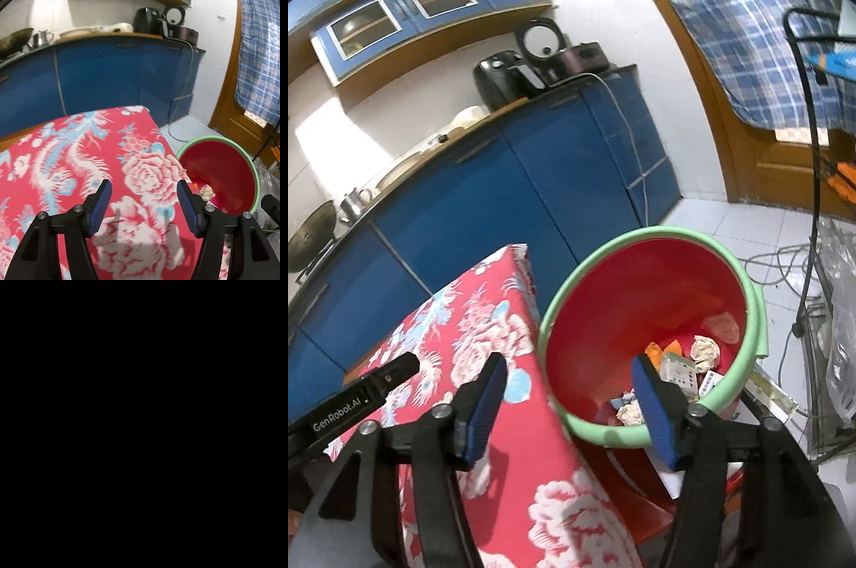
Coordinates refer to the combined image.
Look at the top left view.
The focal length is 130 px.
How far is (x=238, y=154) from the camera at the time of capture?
29.9cm

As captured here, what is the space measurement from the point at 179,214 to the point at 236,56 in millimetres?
1301

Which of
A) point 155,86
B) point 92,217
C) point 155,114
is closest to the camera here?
point 92,217

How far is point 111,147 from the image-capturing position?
27.2 centimetres

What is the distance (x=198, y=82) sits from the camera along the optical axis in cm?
120.2

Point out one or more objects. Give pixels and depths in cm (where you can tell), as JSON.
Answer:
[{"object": "red floral tablecloth", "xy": [73, 155], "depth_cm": 25.0}, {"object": "wok", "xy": [8, 43]}, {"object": "checked cloth", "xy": [273, 64]}]

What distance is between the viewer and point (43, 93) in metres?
0.423

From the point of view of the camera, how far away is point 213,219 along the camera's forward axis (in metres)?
0.059

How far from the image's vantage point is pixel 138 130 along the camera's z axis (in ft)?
1.032

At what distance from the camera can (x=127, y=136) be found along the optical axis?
0.296 meters

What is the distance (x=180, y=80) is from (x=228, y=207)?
1025 millimetres

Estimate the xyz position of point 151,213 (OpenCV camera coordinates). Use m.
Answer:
(0.016, 0.108, 0.172)

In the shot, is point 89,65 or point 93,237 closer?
point 93,237

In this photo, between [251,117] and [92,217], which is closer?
[92,217]

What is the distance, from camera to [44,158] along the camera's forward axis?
0.237m

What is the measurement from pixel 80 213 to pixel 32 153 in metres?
0.290

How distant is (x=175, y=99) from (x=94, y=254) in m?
1.195

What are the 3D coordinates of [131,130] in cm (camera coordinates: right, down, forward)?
(-1.9, -2.1, 31.4)
